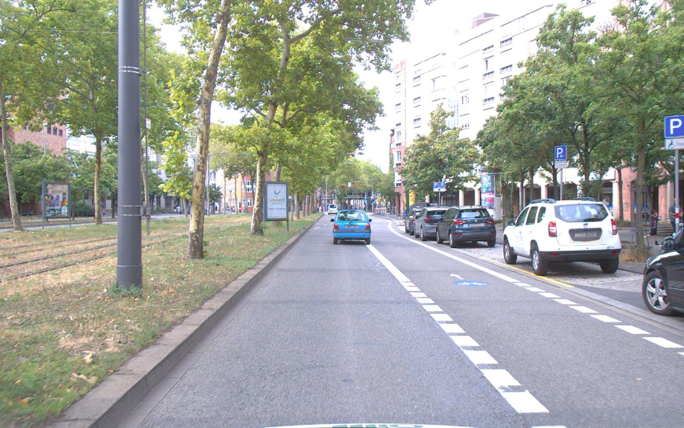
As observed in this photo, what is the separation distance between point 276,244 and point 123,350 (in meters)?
14.3

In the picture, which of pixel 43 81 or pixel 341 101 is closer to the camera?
pixel 43 81

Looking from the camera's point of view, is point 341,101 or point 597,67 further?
point 341,101

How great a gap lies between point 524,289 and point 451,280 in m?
1.74

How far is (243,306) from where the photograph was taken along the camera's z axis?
877cm

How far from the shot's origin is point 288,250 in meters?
19.4

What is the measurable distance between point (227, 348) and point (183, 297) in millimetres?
2232

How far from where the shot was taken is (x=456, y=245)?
22034 millimetres

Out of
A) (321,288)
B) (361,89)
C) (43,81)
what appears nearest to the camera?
(321,288)

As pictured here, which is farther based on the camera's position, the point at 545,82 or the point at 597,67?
the point at 545,82

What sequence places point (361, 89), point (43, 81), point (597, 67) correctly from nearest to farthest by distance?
point (597, 67)
point (43, 81)
point (361, 89)

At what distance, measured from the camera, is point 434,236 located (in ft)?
88.3

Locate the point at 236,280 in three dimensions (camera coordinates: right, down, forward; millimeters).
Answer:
(-2045, 1223, 10550)

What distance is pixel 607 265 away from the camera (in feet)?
43.5

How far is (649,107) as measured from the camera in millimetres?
14044

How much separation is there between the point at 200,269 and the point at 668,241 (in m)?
8.39

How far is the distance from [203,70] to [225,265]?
4472mm

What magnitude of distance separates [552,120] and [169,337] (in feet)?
56.4

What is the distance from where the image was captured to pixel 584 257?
12.5 metres

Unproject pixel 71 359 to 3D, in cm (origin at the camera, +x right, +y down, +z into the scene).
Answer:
(-232, 119, 483)

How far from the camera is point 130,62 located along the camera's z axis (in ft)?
29.2

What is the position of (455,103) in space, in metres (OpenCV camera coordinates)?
(13.18, -12.50, 70.50)

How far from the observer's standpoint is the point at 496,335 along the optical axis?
6.97 meters
